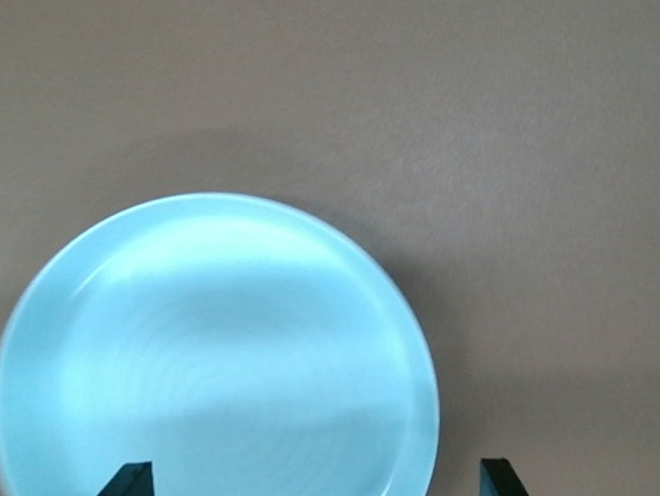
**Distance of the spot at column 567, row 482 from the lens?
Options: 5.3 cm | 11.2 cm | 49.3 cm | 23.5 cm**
23.5 cm

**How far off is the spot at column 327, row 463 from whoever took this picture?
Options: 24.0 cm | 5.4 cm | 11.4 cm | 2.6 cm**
24.0 cm

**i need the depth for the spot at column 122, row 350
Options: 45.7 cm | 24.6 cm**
24.6 cm

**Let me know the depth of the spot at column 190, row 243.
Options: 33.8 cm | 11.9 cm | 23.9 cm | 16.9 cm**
23.9 cm

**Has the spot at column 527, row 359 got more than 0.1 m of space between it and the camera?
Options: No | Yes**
Yes

